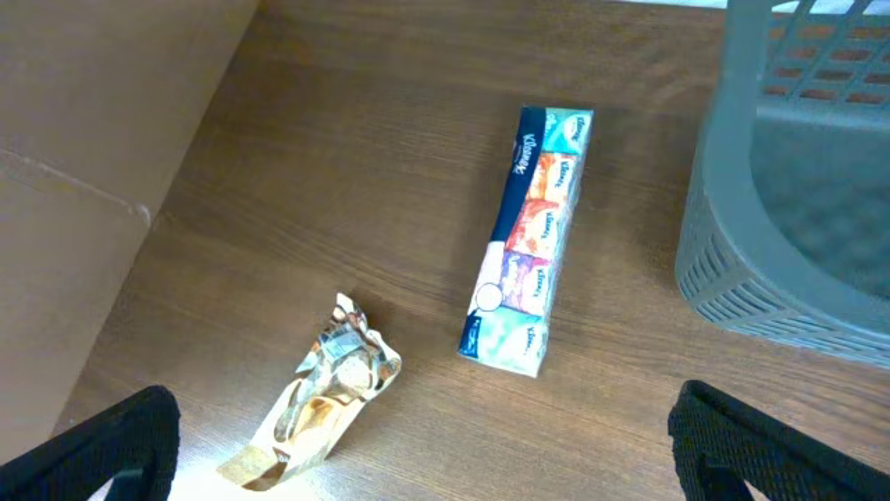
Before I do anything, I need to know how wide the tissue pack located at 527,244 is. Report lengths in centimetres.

6.7 cm, roughly.

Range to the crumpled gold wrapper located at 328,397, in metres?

About 0.450 m.

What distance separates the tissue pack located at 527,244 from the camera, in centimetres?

I'd estimate 42.9 cm.

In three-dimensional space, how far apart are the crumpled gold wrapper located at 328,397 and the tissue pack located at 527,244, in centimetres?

approx 24.8 cm

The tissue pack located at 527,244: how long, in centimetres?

Somewhere around 26.6 cm.

